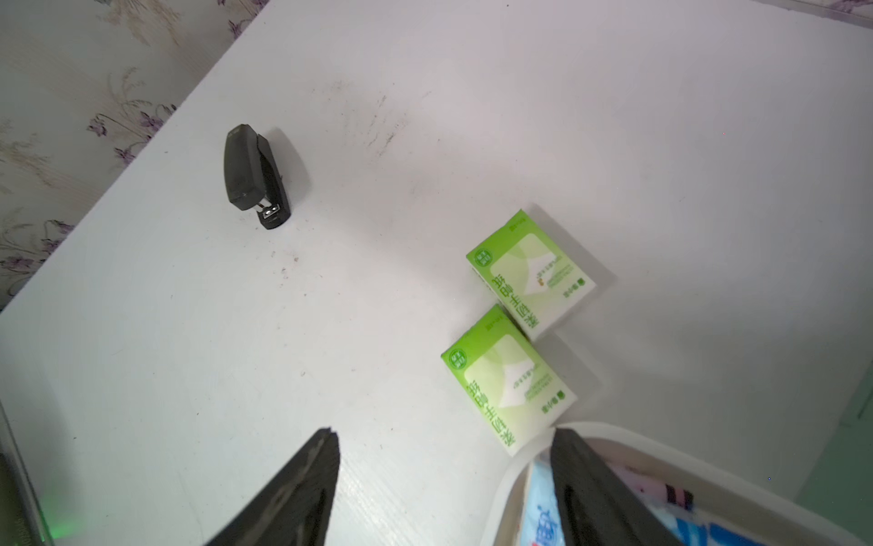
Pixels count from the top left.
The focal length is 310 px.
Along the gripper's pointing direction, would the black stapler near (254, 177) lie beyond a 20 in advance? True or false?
False.
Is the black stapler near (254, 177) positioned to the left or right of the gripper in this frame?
Left for the black stapler near (254, 177).
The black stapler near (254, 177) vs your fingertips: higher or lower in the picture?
The black stapler near (254, 177) is higher in the picture.
